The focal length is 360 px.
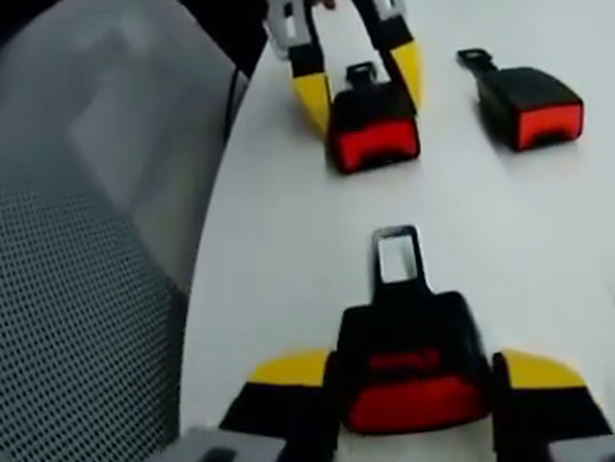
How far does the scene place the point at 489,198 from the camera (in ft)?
0.545

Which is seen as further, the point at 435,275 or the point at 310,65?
the point at 310,65

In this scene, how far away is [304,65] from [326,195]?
90 mm

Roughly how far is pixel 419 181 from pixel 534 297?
0.092m

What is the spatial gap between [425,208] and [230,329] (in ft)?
0.377

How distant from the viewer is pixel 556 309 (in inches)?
4.63

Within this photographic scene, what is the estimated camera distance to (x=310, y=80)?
0.738 ft

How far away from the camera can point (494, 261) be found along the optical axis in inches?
5.62

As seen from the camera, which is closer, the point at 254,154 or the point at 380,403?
the point at 380,403

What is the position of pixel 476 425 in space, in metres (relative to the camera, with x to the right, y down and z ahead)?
(0.054, 0.071, 0.104)

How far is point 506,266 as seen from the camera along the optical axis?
139 mm

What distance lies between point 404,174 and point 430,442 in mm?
142

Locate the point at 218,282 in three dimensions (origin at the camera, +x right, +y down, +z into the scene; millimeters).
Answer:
(-49, 28, 191)

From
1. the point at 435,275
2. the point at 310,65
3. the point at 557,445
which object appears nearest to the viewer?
the point at 557,445

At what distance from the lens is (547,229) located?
0.466 feet

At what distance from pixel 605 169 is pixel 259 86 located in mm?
325

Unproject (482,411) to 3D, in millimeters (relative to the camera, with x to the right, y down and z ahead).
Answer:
(51, 59, 93)

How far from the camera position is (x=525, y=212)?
6.02 inches

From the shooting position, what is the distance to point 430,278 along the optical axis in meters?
0.150

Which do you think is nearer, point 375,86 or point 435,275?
point 435,275

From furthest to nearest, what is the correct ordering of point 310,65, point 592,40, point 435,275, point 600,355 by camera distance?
1. point 592,40
2. point 310,65
3. point 435,275
4. point 600,355

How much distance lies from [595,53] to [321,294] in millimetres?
332

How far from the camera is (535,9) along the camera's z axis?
0.334m
